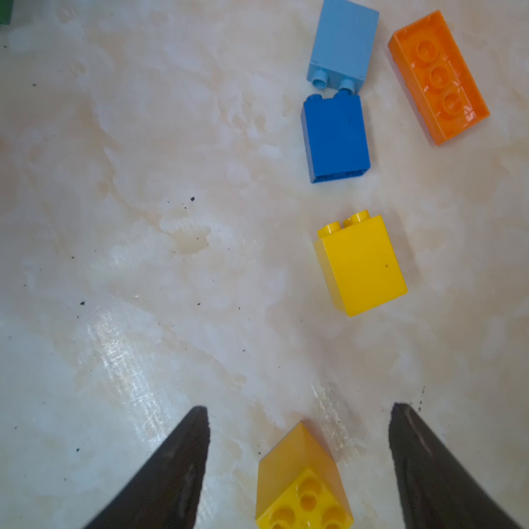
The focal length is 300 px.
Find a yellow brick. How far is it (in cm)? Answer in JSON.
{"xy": [355, 252], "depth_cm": 14.7}
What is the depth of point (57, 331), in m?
0.157
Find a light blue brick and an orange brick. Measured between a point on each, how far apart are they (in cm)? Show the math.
Light blue brick: pixel (346, 31), depth ~ 16.5 cm
Orange brick: pixel (422, 46), depth ~ 17.6 cm
Gap in the image plane ~ 4.7 cm
Depth gap = 17.6 - 16.5 = 1.1 cm
Total distance = sqrt(gap in the image plane**2 + depth gap**2) = sqrt(4.7**2 + 1.1**2) = 4.8 cm
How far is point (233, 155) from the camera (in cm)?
17.0
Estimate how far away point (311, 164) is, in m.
0.163
